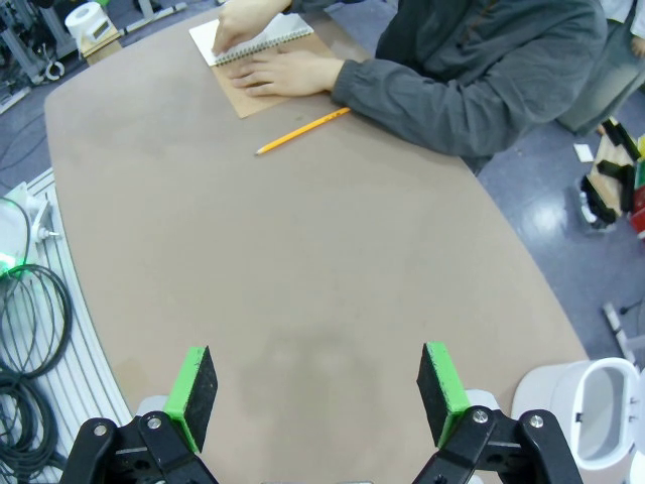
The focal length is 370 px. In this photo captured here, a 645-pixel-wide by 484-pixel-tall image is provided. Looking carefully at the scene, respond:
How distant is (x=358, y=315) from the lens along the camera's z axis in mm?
455

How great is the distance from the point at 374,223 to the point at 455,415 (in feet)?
1.346

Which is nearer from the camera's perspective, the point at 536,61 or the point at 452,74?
the point at 536,61

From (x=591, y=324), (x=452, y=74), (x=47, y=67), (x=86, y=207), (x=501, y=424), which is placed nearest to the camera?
(x=501, y=424)

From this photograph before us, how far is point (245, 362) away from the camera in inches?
16.90

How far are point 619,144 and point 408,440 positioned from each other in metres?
2.400

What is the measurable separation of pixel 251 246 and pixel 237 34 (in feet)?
1.137

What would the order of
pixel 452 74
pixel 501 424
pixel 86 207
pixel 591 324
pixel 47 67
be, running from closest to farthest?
pixel 501 424 → pixel 86 207 → pixel 452 74 → pixel 591 324 → pixel 47 67

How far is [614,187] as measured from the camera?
156.9cm

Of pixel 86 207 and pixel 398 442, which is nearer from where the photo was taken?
pixel 398 442

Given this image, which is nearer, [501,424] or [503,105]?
[501,424]

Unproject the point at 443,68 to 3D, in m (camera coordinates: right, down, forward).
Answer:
(0.208, -0.317, 0.552)

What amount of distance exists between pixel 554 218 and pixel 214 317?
5.509 feet

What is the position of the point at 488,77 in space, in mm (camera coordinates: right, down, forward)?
(241, -256, 454)

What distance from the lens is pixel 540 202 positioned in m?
1.544

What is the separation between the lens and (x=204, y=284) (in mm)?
455

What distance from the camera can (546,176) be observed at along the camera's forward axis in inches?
62.70

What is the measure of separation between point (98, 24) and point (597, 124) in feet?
8.834

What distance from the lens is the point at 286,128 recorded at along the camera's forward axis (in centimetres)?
53.5

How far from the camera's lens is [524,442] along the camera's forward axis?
7.8 cm

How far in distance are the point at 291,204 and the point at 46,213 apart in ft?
1.799

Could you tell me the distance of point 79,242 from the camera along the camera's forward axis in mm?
461

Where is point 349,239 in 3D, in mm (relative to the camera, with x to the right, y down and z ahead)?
(35, -17, 485)
